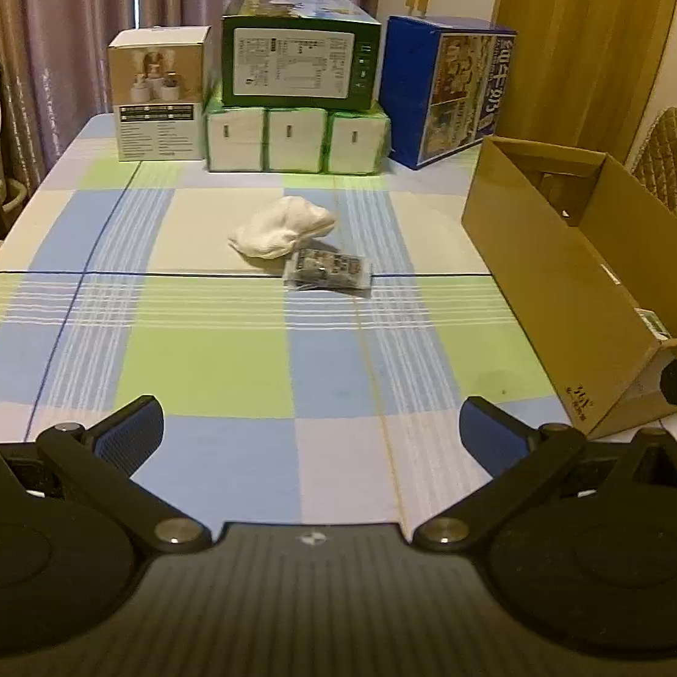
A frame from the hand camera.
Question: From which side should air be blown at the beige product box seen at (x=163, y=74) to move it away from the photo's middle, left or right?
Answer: Right

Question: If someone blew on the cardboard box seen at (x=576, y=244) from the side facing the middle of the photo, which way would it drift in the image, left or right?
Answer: Right

